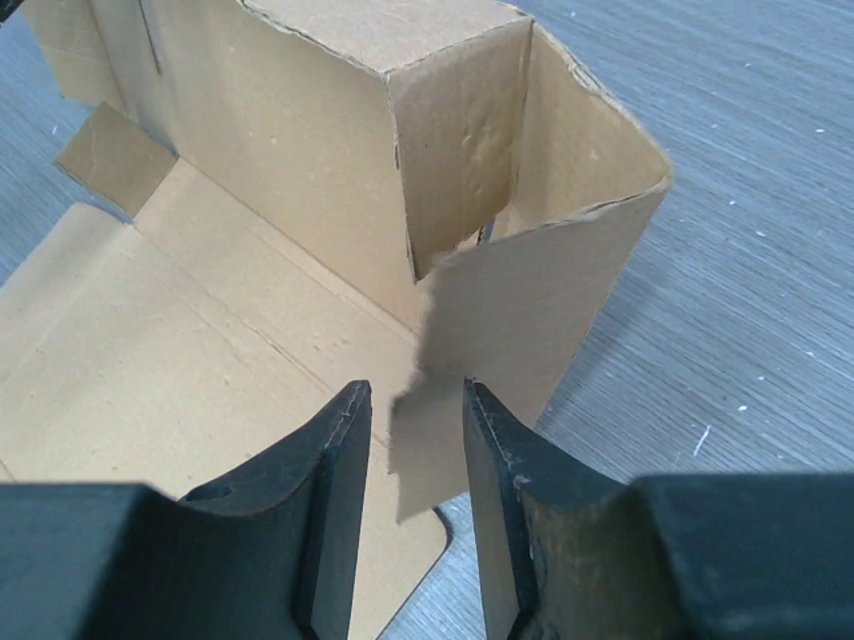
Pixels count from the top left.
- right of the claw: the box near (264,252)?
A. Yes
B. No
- B
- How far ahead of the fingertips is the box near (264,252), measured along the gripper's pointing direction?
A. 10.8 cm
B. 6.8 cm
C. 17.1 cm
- C
